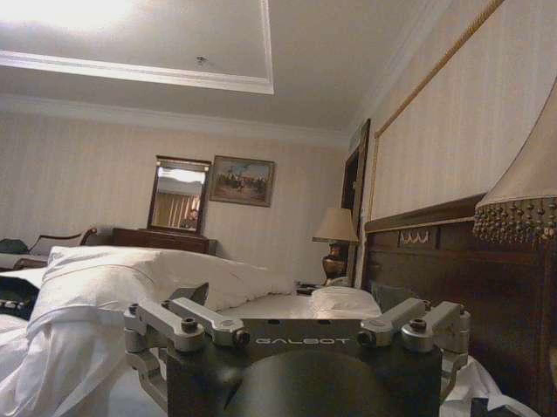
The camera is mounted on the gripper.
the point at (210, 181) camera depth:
4.39 metres.
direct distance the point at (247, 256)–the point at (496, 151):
3.43 metres.
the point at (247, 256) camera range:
4.30 metres.
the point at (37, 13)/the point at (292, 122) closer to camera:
The point at (37, 13).
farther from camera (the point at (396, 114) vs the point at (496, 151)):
The point at (396, 114).
